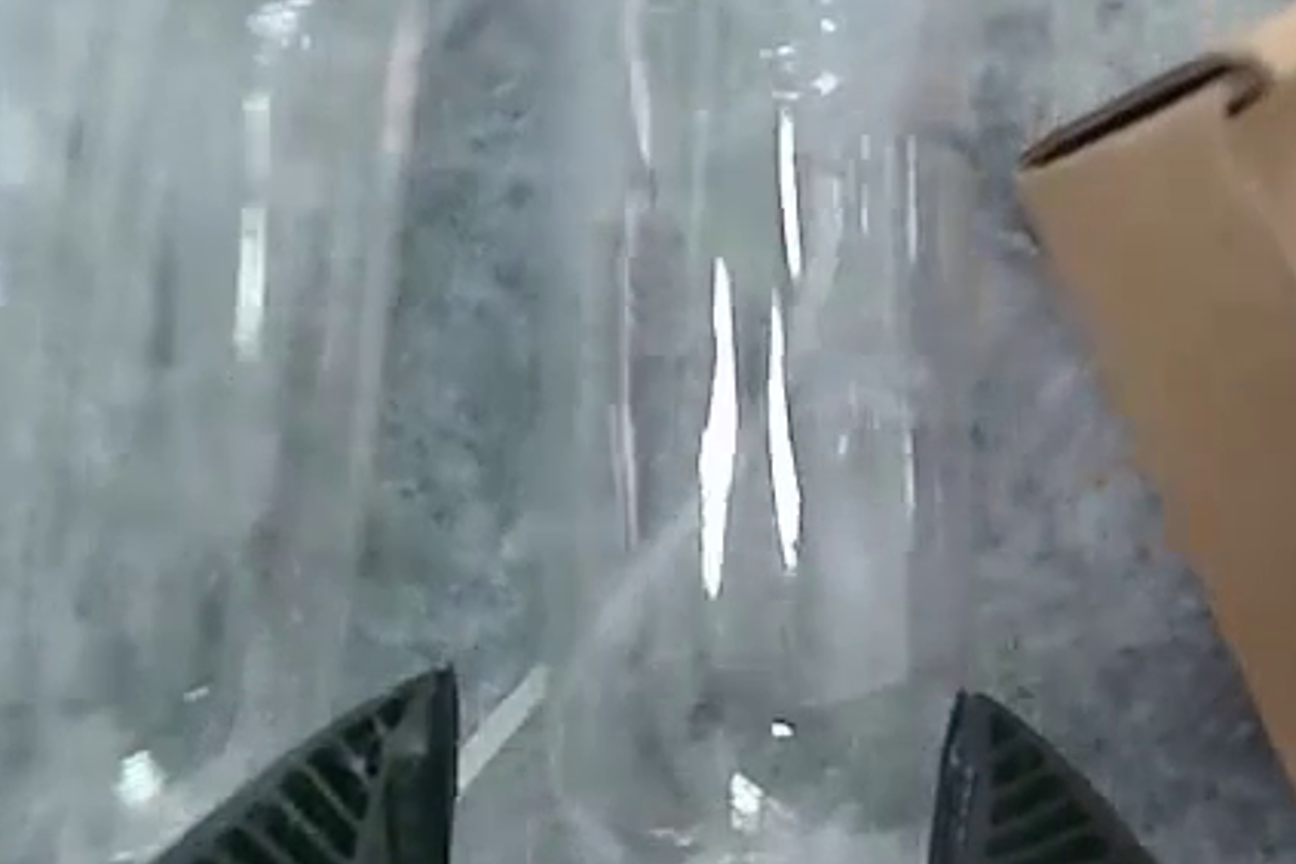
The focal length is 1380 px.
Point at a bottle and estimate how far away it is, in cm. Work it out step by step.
Pixel: (755, 433)
Edge pixels: (546, 494), (962, 497)
Size in the image = sqrt((962 - 546)^2 + (497 - 494)^2) = 416 px
Physical size: about 4.9 cm
Depth = focal length * physical size / size in the image = 1380 * 4.9 / 416 = 16.3 cm
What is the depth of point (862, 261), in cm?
15.5
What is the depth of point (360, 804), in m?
0.116
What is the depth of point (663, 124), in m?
0.154
